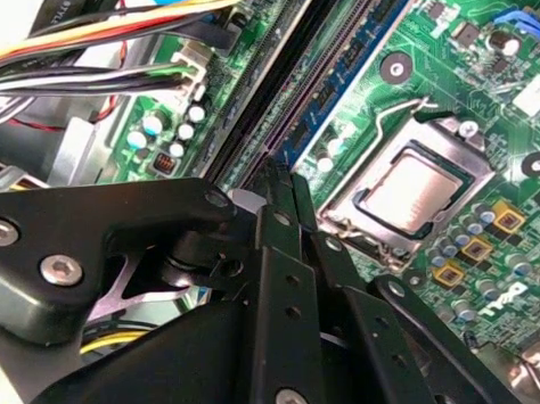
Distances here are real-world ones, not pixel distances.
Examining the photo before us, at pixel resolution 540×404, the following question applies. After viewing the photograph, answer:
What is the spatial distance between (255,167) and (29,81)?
0.094m

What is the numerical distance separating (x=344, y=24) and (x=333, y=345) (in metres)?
0.116

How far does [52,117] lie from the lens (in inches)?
7.85

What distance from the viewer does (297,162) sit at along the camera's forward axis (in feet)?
0.618

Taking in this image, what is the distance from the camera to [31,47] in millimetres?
119

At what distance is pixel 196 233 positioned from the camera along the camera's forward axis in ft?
0.357

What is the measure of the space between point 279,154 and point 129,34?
84 mm

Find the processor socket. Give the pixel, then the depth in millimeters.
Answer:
(406, 195), 195 millimeters

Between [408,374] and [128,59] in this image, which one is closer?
[408,374]

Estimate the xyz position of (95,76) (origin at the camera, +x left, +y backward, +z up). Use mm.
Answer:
(50, -128, 36)

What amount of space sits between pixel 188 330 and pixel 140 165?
0.431 feet

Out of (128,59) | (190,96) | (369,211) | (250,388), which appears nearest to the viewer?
(250,388)

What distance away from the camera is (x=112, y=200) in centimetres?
9.6

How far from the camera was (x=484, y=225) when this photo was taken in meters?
0.205

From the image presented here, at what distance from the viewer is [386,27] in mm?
164

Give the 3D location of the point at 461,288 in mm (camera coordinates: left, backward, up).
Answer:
(-96, -229, -43)

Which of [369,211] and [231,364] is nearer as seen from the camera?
[231,364]

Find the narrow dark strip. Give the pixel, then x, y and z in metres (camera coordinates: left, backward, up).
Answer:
(280,81), at (-0.004, -0.174, 0.046)

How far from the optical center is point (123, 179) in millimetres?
201
